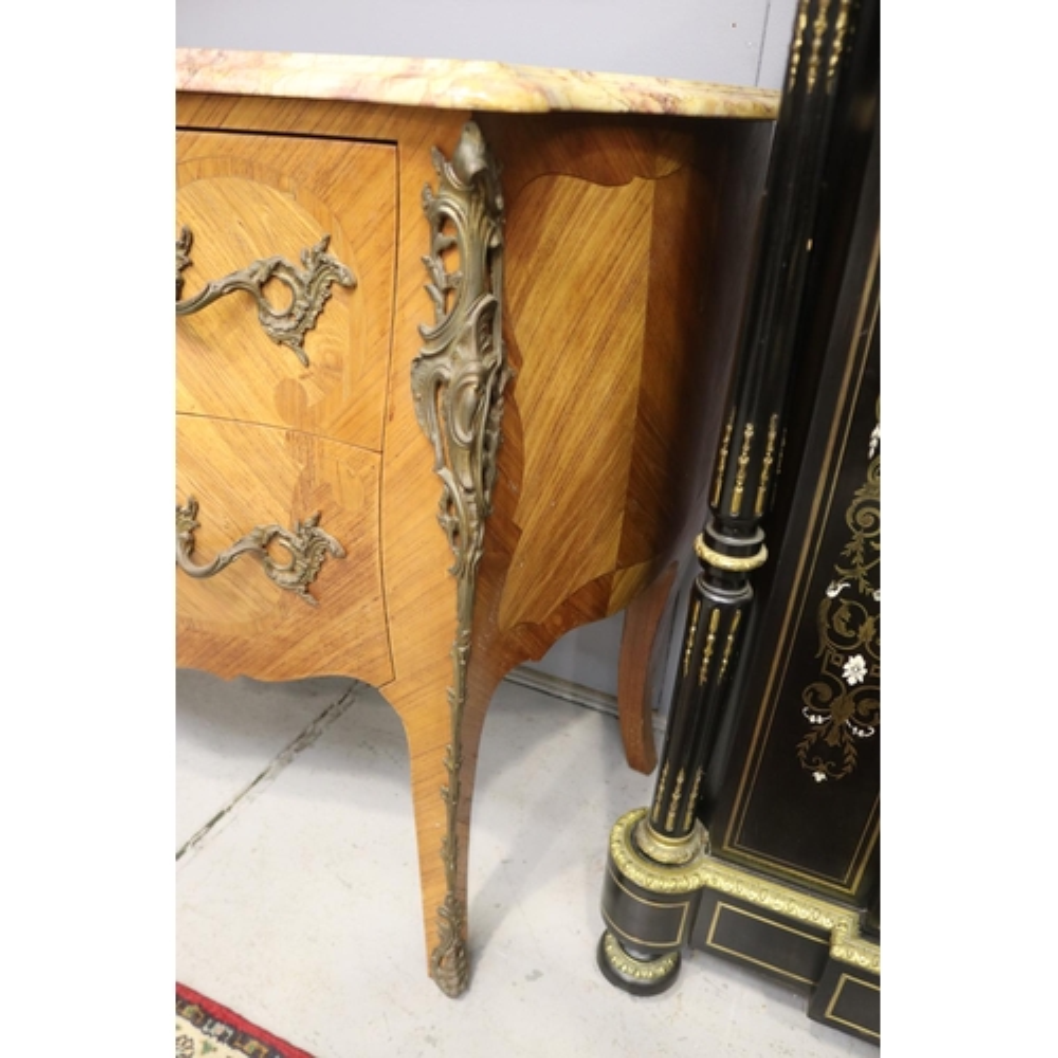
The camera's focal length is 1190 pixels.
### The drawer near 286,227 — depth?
1.011 m

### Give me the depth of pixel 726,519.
1.091 m

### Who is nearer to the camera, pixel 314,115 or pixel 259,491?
pixel 314,115

